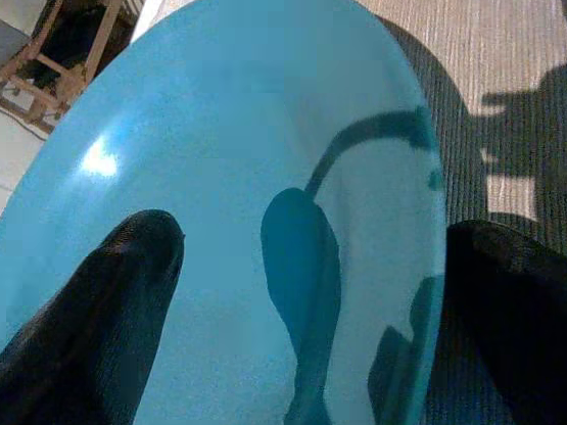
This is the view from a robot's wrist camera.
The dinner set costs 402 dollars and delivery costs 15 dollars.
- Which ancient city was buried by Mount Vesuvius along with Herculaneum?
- Pompeii
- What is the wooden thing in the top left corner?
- a wooden frame with crossbars
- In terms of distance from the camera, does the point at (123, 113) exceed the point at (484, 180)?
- Yes.
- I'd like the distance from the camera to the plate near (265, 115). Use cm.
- 14.6 cm.
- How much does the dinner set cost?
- 402 dollars
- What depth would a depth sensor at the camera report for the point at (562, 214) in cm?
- 9.4 cm.
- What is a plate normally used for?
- serving food
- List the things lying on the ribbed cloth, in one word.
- plate
